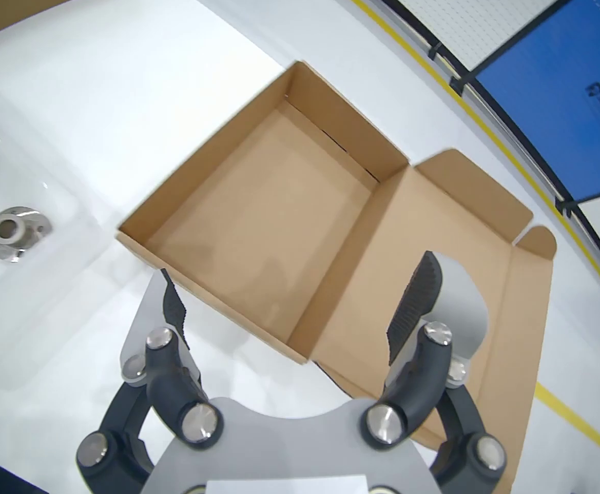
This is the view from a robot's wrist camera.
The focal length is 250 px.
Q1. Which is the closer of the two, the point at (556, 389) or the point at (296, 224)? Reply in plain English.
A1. The point at (296, 224) is the nearer one.

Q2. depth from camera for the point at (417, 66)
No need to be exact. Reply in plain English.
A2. 132 centimetres from the camera.

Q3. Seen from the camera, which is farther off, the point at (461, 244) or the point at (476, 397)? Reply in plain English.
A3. The point at (461, 244) lies farther out.

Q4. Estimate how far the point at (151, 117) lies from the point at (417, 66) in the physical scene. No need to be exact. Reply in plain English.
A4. About 159 centimetres, straight-line.

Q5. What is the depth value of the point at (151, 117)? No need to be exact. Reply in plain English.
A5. It's about 29 centimetres away.

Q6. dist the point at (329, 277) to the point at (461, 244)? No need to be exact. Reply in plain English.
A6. Straight line: 19 centimetres.

